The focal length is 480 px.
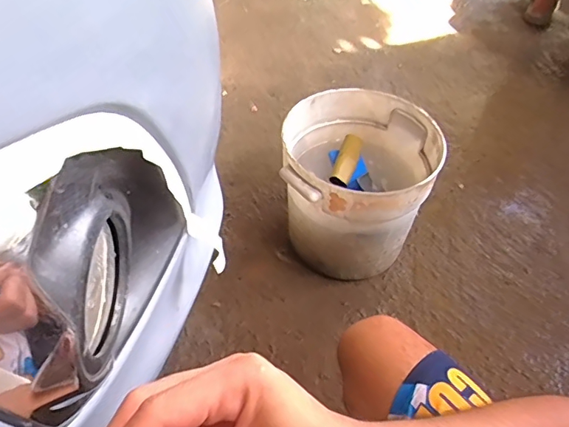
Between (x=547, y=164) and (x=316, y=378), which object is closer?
(x=316, y=378)

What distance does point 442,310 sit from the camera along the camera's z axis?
3.249 ft

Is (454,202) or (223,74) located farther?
(223,74)

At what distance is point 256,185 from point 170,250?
795 mm

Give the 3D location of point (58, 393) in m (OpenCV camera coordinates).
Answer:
(-0.124, 0.099, 0.272)

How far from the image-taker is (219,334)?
94.4cm

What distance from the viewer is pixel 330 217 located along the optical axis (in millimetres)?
869

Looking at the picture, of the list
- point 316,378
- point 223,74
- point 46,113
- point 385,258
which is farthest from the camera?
point 223,74

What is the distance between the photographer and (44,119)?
0.673ft

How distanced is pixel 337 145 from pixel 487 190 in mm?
481

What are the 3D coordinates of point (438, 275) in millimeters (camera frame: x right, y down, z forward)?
(341, 139, 1044)

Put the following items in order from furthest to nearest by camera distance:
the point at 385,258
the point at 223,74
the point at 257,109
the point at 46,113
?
1. the point at 223,74
2. the point at 257,109
3. the point at 385,258
4. the point at 46,113

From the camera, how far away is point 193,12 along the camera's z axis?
34.2 cm

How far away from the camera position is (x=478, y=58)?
158.7 cm

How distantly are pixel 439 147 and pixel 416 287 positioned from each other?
312mm

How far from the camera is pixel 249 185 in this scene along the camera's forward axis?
3.968 ft

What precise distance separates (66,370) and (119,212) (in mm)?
108

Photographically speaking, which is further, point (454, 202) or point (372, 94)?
point (454, 202)

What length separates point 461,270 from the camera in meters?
1.057

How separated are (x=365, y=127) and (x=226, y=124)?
467 mm

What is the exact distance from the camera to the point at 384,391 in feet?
1.926

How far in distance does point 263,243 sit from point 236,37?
91.2 centimetres

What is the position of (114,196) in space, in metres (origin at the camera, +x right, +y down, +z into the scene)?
(-0.107, -0.010, 0.307)
